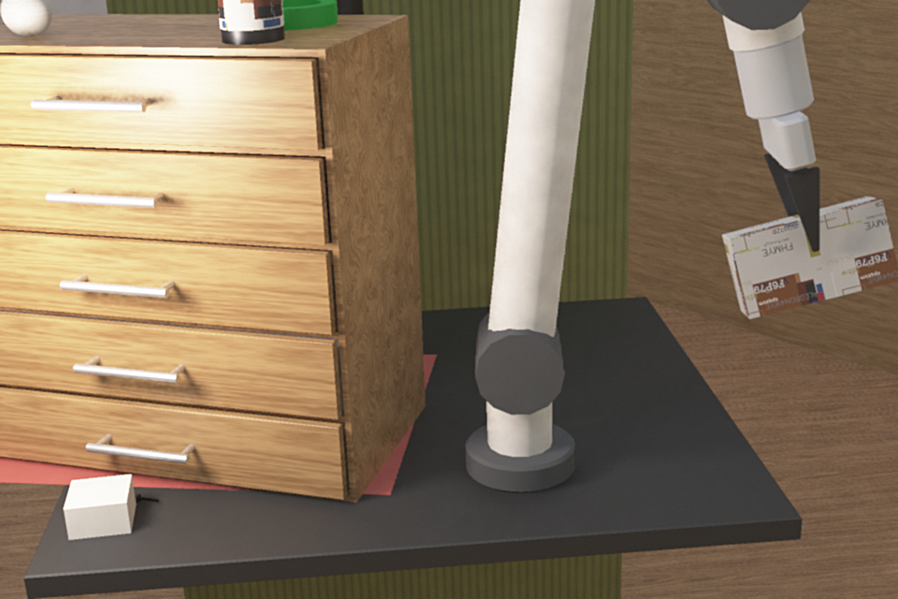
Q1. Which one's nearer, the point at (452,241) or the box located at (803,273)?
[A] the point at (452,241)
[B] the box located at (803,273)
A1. B

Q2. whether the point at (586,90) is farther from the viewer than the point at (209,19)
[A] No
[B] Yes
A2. B

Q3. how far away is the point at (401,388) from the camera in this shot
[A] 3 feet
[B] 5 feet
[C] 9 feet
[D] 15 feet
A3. B

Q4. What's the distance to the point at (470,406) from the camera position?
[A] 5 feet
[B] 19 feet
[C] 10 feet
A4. A

